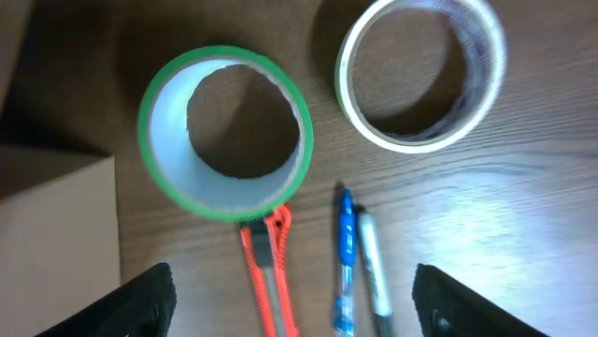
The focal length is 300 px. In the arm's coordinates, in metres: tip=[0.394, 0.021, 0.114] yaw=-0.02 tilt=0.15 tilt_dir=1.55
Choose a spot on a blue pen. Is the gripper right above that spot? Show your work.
Blue pen: pixel (348, 242)
Spot straight below the gripper: (296, 196)
Offset right in the picture ≈ 0.036 m
Offset up in the picture ≈ -0.051 m
Picture right, in the arm's axes = (cos(yaw), sin(yaw)) = (cos(-0.02), sin(-0.02)) = (1.000, -0.020)
Picture up, in the arm's axes = (-sin(yaw), cos(yaw)) = (0.020, 1.000)
Move = offset right · picture right + offset up · picture up = 0.036 · (1.000, -0.020) + (-0.051) · (0.020, 1.000) = (0.035, -0.052) m
New position = tip + move = (0.394, 0.021) + (0.035, -0.052) = (0.429, -0.031) m
Distance to move = √(0.035² + (-0.052)²) = 0.063 m
Lined up (within 0.02 m)? 0.063 ≥ 0.02, so no
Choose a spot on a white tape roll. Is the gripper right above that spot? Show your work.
White tape roll: pixel (470, 14)
Spot straight below the gripper: (296, 196)
Offset right in the picture ≈ 0.093 m
Offset up in the picture ≈ 0.095 m
Picture right, in the arm's axes = (cos(yaw), sin(yaw)) = (cos(-0.02), sin(-0.02)) = (1.000, -0.020)
Picture up, in the arm's axes = (-sin(yaw), cos(yaw)) = (0.020, 1.000)
Move = offset right · picture right + offset up · picture up = 0.093 · (1.000, -0.020) + 0.095 · (0.020, 1.000) = (0.095, 0.093) m
New position = tip + move = (0.394, 0.021) + (0.095, 0.093) = (0.489, 0.114) m
Distance to move = √(0.095² + 0.093²) = 0.133 m
Lined up (within 0.02 m)? 0.133 ≥ 0.02, so no
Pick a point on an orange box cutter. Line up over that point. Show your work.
Orange box cutter: pixel (264, 232)
Spot straight below the gripper: (296, 196)
Offset right in the picture ≈ -0.023 m
Offset up in the picture ≈ -0.042 m
Picture right, in the arm's axes = (cos(yaw), sin(yaw)) = (cos(-0.02), sin(-0.02)) = (1.000, -0.020)
Picture up, in the arm's axes = (-sin(yaw), cos(yaw)) = (0.020, 1.000)
Move = offset right · picture right + offset up · picture up = -0.023 · (1.000, -0.020) + (-0.042) · (0.020, 1.000) = (-0.024, -0.042) m
New position = tip + move = (0.394, 0.021) + (-0.024, -0.042) = (0.370, -0.021) m
Distance to move = √((-0.024)² + (-0.042)²) = 0.048 m
Lined up before moving (within 0.02 m)? 0.048 ≥ 0.02, so no
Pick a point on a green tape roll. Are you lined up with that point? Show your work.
Green tape roll: pixel (225, 197)
Spot straight below the gripper: (296, 196)
Offset right in the picture ≈ -0.042 m
Offset up in the picture ≈ -0.006 m
Picture right, in the arm's axes = (cos(yaw), sin(yaw)) = (cos(-0.02), sin(-0.02)) = (1.000, -0.020)
Picture up, in the arm's axes = (-sin(yaw), cos(yaw)) = (0.020, 1.000)
Move = offset right · picture right + offset up · picture up = -0.042 · (1.000, -0.020) + (-0.006) · (0.020, 1.000) = (-0.042, -0.005) m
New position = tip + move = (0.394, 0.021) + (-0.042, -0.005) = (0.352, 0.016) m
Distance to move = √((-0.042)² + (-0.005)²) = 0.042 m
Lined up (within 0.02 m)? 0.042 ≥ 0.02, so no
